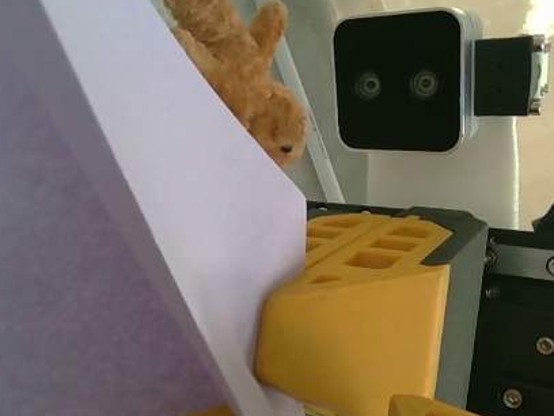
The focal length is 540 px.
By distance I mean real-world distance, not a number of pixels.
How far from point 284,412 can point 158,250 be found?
43 mm

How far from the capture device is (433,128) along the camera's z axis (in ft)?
0.523

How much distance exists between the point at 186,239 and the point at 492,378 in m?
0.110

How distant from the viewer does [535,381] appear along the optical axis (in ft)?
0.464

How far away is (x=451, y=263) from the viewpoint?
0.108m

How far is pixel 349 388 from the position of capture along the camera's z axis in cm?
9.4

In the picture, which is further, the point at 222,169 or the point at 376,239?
the point at 376,239

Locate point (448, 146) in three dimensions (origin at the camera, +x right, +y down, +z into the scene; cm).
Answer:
(5.2, -1.9, 15.9)

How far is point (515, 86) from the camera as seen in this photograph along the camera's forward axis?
0.149m

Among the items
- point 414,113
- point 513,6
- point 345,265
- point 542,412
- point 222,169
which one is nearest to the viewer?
point 222,169

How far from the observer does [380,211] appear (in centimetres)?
17.3

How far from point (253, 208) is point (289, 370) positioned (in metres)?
0.029

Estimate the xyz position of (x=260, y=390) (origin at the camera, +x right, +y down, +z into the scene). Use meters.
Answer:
(-0.003, 0.032, 0.093)

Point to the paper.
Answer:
(84,238)

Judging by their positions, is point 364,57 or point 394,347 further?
point 364,57

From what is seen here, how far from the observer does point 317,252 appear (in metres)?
0.119

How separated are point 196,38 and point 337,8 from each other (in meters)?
0.365

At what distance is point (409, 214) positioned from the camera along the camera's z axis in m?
0.151
